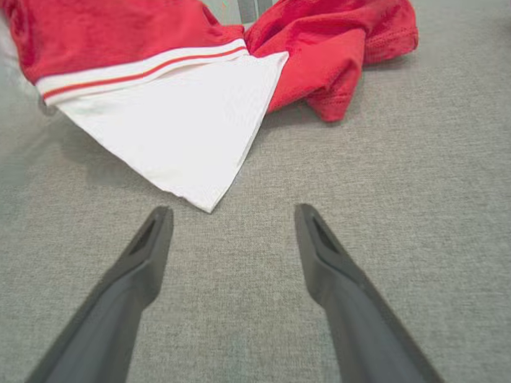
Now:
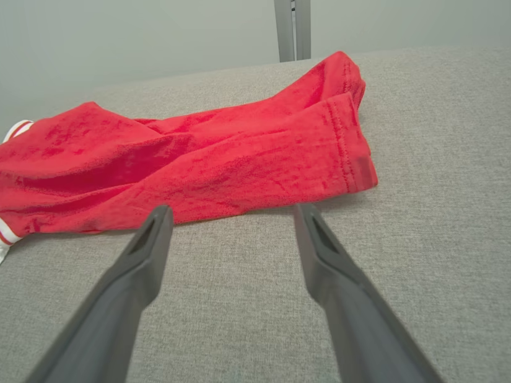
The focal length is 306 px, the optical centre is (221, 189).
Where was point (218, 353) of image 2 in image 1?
[169, 318]
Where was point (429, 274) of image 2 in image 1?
[381, 218]
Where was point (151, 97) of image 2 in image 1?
hidden
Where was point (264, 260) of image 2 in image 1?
[215, 220]
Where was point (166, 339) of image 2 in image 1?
hidden
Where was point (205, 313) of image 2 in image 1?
hidden
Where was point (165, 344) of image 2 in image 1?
hidden
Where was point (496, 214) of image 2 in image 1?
[449, 153]
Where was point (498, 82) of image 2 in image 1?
[453, 25]
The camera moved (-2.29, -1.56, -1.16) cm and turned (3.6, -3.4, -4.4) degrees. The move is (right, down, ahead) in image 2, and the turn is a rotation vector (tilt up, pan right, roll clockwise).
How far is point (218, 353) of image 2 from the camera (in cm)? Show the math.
Match in image 1: (169, 318)
Lens distortion: small
Without the rotation = (169, 318) rotated by (-3.6, 3.4, 4.4) degrees = (176, 336)
Parallax in x = 176 - 218 = -42 px
Pixels from centre = 176 - 221 = -45 px
Depth = (focal length * move right - pixels from centre * move ahead) / parallax = (306 * (-2.29) - (-45) * (-1.16)) / (-42) = (-700.74 - 52.2) / (-42) = -752.94 / (-42) = 17.9 cm
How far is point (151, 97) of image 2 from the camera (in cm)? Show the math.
Match in image 1: hidden, so can't triangulate
Estimated depth ≈ 42.5 cm
